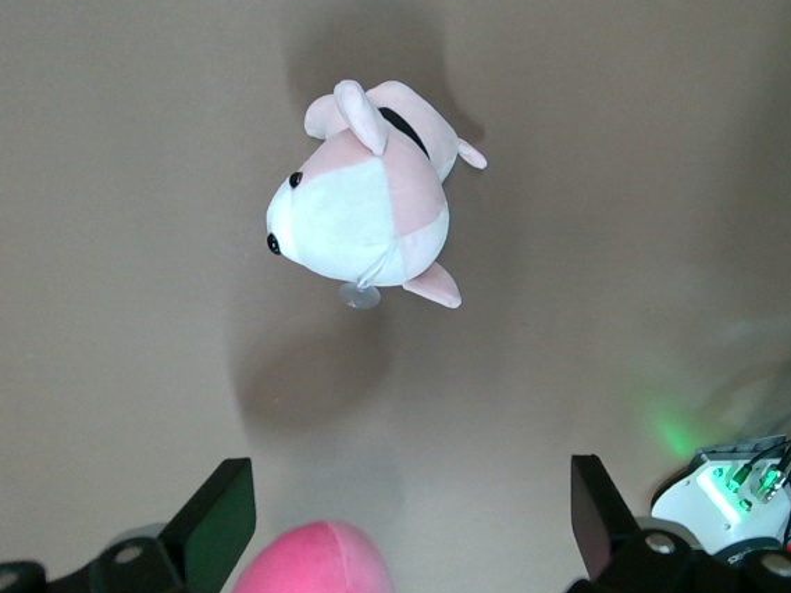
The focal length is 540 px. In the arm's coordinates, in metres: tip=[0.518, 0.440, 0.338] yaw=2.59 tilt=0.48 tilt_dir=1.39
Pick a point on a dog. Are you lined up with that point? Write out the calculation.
Dog: pixel (364, 211)
Going straight down, the gripper lands at: (368, 209)
Error right in the image ≈ -0.003 m
Error up in the image ≈ -0.002 m
Image right, in the arm's axes = (cos(yaw), sin(yaw)) = (cos(2.59), sin(2.59)) = (-0.852, 0.524)
Image up, in the arm's axes = (-sin(yaw), cos(yaw)) = (-0.524, -0.852)
Move = error right × image right + error up × image up = -0.003 × (-0.852, 0.524) + (-0.002) × (-0.524, -0.852) = (0.004, 0.000) m
New position = tip + move = (0.518, 0.440) + (0.004, 0.000) = (0.522, 0.440) m
Length of the move = √(0.004² + 0.000²) = 0.004 m
Lined up (within 0.02 m)? 0.004 < 0.02, so yes
